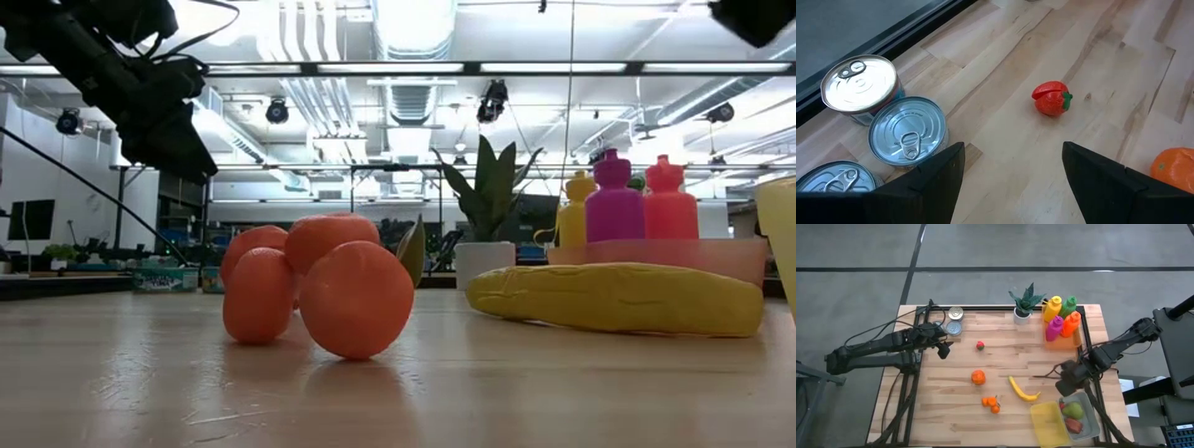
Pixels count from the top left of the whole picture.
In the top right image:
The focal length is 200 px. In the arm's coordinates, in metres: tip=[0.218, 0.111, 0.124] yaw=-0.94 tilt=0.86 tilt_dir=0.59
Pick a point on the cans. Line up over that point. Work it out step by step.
Cans: pixel (908, 132)
Where the gripper would land: (1001, 189)
Offset right in the picture ≈ -0.105 m
Offset up in the picture ≈ 0.056 m
Picture right, in the arm's axes = (cos(yaw), sin(yaw)) = (cos(-0.94), sin(-0.94)) = (0.590, -0.808)
Picture up, in the arm's axes = (-sin(yaw), cos(yaw)) = (0.808, 0.590)
Move = offset right · picture right + offset up · picture up = -0.105 · (0.590, -0.808) + 0.056 · (0.808, 0.590) = (-0.017, 0.118) m
Target = tip + move = (0.218, 0.111) + (-0.017, 0.118) = (0.201, 0.229) m
Distance to move = √((-0.017)² + 0.118²) = 0.119 m
Already lined up (within 0.02 m)? 0.119 ≥ 0.02, so no
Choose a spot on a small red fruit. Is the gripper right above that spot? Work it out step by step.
Small red fruit: pixel (1051, 99)
Where the gripper would land: (1001, 189)
Offset right in the picture ≈ 0.062 m
Offset up in the picture ≈ 0.102 m
Picture right, in the arm's axes = (cos(yaw), sin(yaw)) = (cos(-0.94), sin(-0.94)) = (0.590, -0.808)
Picture up, in the arm's axes = (-sin(yaw), cos(yaw)) = (0.808, 0.590)
Move = offset right · picture right + offset up · picture up = 0.062 · (0.590, -0.808) + 0.102 · (0.808, 0.590) = (0.119, 0.010) m
Target = tip + move = (0.218, 0.111) + (0.119, 0.010) = (0.337, 0.121) m
Distance to move = √(0.119² + 0.010²) = 0.119 m
Lined up (within 0.02 m)? 0.119 ≥ 0.02, so no
